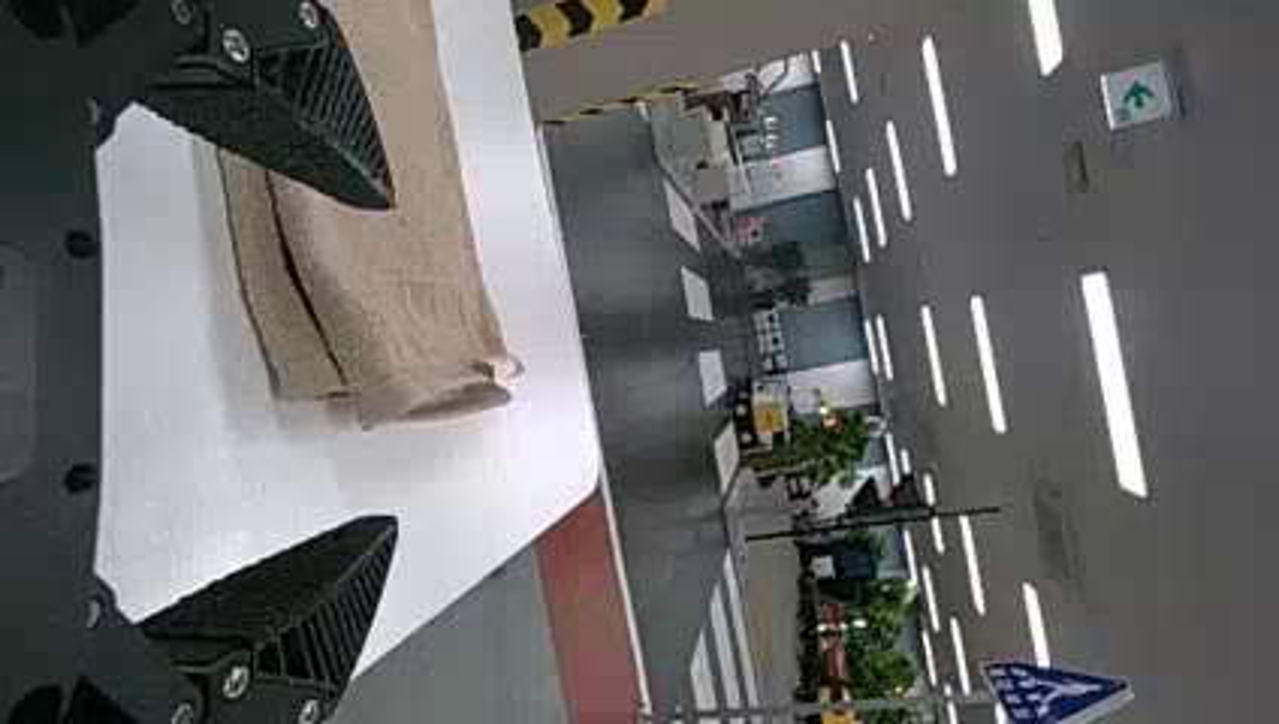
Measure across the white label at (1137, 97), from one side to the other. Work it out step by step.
Actual size ≈ 21.0 cm
Opposite edges: (1131, 71), (1143, 121)
Size in the image = √((1143 − 1131)² + (121 − 71)²) = 51 px
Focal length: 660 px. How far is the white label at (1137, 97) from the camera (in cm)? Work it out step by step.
Distance = focal length × actual size / size in the image = 660 × 21.0 / 51 = 271.8 cm
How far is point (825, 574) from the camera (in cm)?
1269.8
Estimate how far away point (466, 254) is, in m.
0.435
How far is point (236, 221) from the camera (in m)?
0.280
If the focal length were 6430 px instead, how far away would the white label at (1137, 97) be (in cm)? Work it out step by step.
Distance = focal length × actual size / size in the image = 6430 × 21.0 / 51 = 2647.6 cm
